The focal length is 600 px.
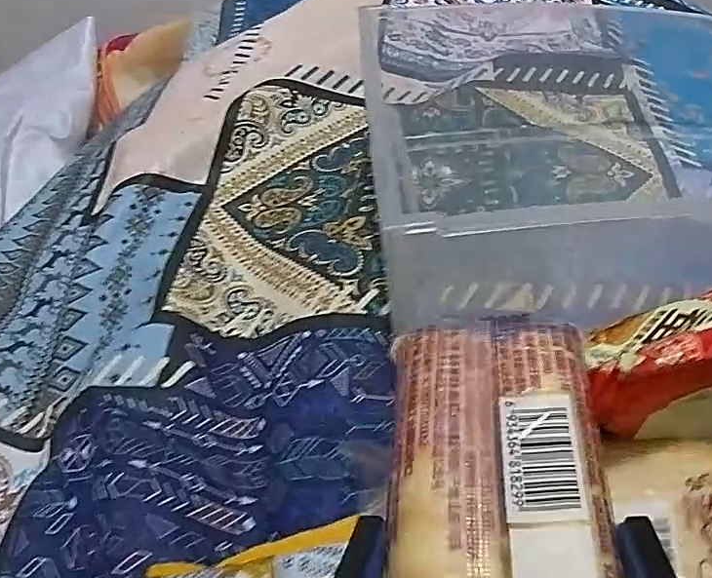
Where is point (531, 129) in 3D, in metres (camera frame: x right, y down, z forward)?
(0.090, -0.088, 0.306)

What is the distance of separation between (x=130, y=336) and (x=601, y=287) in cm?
17.6

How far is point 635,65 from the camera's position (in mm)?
344

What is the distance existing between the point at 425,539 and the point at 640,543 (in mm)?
39

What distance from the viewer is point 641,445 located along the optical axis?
0.127m

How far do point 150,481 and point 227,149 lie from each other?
7.85 inches

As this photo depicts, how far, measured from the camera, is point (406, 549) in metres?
0.100

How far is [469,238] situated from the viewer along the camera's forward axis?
0.153 metres

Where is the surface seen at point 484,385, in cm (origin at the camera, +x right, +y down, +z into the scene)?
(2.7, 2.1, 12.5)

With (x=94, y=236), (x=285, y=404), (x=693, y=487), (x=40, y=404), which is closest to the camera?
(x=693, y=487)

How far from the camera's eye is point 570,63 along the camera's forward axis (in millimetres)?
349

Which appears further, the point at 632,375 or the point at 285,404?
the point at 285,404

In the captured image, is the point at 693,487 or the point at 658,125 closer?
the point at 693,487

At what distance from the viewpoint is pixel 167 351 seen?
0.221 metres

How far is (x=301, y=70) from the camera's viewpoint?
0.351 m

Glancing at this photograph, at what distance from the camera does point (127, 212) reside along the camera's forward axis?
295 millimetres

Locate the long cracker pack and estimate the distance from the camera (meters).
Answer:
(495,531), 0.098 meters

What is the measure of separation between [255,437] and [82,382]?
0.080 metres
